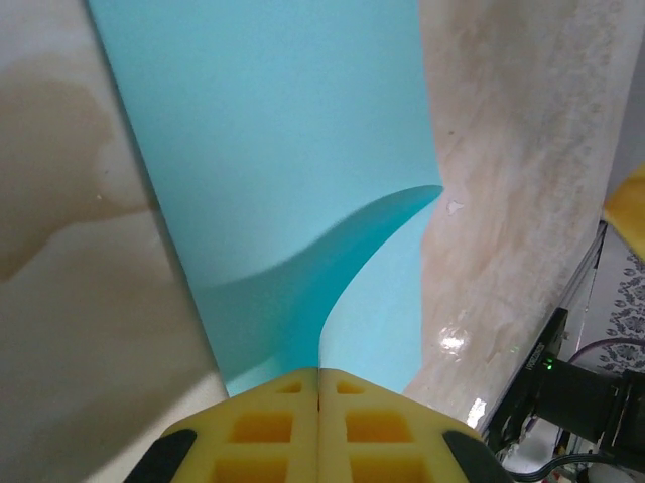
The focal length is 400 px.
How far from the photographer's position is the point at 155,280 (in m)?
0.08

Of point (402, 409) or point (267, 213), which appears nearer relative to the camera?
point (402, 409)

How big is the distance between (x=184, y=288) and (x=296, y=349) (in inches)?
1.84

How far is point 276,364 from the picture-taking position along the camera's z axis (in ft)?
0.38

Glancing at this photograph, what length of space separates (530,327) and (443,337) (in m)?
0.21

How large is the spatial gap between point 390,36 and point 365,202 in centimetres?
5.0

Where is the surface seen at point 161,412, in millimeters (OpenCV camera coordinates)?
(-35, 38, 90)

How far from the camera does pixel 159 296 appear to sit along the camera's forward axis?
8.3 cm

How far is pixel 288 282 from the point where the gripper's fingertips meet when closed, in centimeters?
3.1

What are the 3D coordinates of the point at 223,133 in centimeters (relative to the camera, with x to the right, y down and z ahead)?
(-2.0, -2.4, 8.4)

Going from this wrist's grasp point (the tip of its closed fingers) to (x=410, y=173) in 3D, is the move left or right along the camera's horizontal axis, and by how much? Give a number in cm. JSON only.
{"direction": "right", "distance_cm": 3.4}

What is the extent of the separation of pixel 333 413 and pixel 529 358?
1.298 feet

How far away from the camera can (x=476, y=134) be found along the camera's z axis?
176 mm

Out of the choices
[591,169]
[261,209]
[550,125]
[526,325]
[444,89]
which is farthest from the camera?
[591,169]

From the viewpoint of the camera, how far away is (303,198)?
107 millimetres

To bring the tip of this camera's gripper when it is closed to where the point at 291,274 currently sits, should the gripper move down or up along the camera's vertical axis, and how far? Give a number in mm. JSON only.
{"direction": "up", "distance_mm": 26}

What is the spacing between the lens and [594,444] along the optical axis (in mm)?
361

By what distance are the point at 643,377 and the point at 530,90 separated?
0.988 ft

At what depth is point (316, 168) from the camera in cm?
10.8

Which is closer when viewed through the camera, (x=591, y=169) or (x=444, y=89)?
(x=444, y=89)

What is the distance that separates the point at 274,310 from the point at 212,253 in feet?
0.09

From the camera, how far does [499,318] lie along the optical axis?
0.914ft

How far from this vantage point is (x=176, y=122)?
0.08m

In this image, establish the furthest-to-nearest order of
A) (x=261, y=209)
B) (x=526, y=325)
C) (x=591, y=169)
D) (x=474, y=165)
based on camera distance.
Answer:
(x=591, y=169) > (x=526, y=325) > (x=474, y=165) > (x=261, y=209)

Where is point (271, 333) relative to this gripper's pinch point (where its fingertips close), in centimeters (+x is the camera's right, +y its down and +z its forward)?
(-1.3, -0.9, 1.7)

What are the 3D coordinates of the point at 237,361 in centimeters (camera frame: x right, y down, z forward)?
(-2.1, 3.1, 10.4)

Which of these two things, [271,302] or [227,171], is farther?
[271,302]
